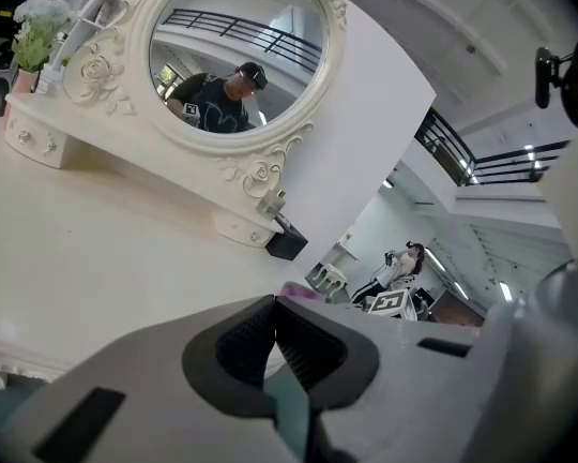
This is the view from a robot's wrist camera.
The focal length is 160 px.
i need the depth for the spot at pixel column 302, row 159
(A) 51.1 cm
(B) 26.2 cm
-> A
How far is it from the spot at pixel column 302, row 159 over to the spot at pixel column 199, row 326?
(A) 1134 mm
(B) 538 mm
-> B
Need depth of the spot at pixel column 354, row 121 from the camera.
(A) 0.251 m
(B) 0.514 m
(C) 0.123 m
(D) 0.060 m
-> B
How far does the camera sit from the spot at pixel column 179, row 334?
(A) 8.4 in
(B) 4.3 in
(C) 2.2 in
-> C
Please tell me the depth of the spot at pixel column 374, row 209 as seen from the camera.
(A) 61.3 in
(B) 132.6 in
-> B
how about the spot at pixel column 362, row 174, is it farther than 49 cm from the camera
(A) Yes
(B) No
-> A
